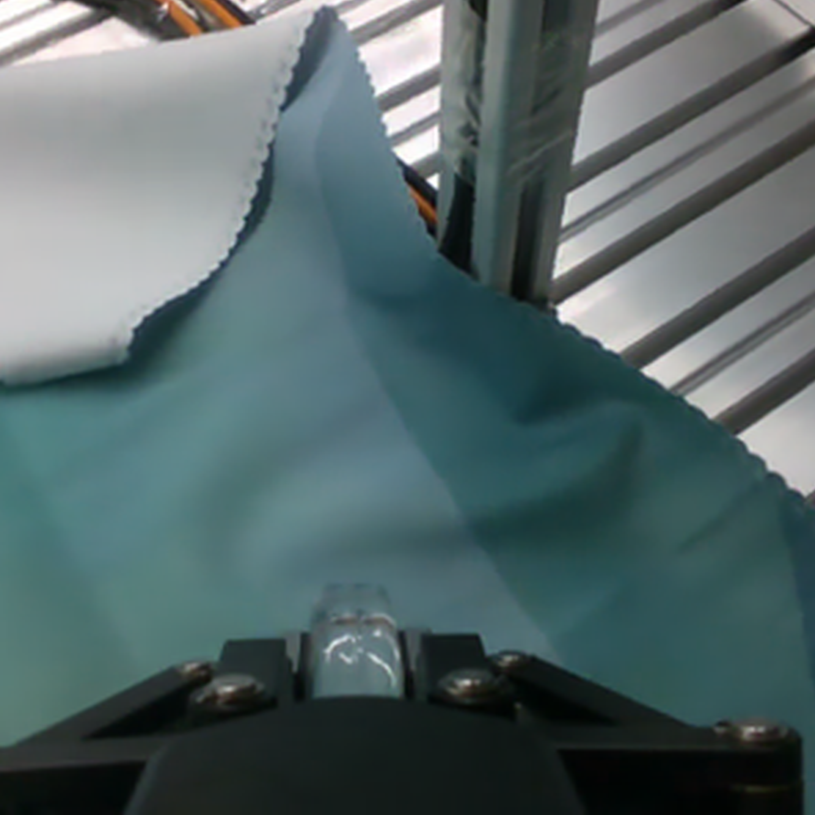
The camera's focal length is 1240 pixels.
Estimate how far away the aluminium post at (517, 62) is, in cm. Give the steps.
Physical size ≈ 4.0 cm
Opposite edges: (443, 60), (589, 64)
Apparent size = sqrt((589 - 443)^2 + (64 - 60)^2) = 146 px
Distance = focal length * physical size / apparent size = 1240 * 4.0 / 146 = 34.0 cm
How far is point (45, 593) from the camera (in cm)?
41.0
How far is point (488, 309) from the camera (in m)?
0.410
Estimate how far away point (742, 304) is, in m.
0.480
